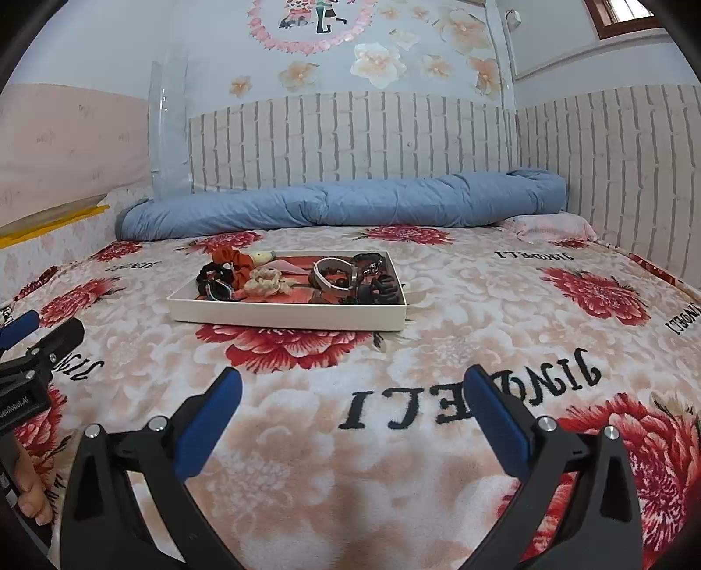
The picture puts the flowered blanket @ (438, 351) at a depth of twenty-eight centimetres.
How much farther the cream scrunchie @ (267, 281) is than the spot at (132, 377) from the camera: eighteen centimetres.
Looking at the spot at (321, 68) and the spot at (438, 361), the camera sits closer to the spot at (438, 361).
Checking the spot at (217, 223) against the spot at (282, 474), the farther from the camera turns out to be the spot at (217, 223).
The estimated depth of the spot at (323, 126) from the camera is one hundred sixteen centimetres.
